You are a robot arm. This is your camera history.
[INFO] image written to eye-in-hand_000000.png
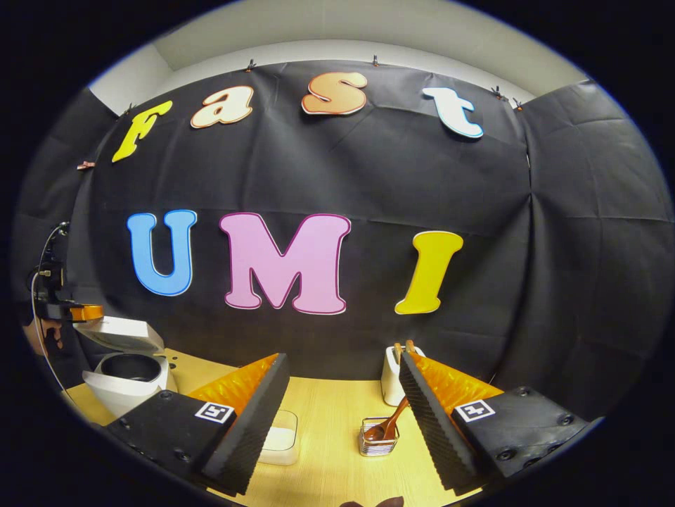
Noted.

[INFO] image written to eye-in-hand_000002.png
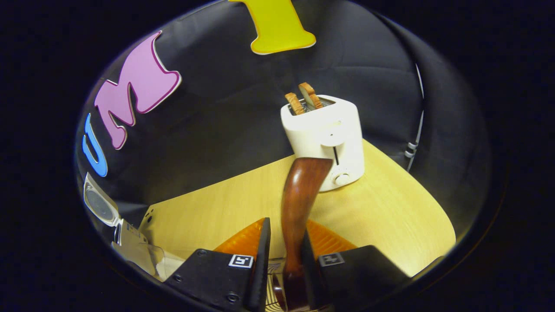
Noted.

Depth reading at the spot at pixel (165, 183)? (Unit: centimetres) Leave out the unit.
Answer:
38.0
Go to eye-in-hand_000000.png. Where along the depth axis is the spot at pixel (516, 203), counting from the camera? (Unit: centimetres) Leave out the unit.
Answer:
59.6
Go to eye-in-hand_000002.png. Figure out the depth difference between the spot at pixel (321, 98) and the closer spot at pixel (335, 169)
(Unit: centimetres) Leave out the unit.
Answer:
5.3
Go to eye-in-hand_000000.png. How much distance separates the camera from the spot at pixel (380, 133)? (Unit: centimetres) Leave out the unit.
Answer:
56.5
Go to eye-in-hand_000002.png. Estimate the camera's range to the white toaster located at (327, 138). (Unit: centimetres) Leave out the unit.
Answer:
17.5
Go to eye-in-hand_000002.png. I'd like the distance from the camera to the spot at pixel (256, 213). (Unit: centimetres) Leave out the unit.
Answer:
27.7
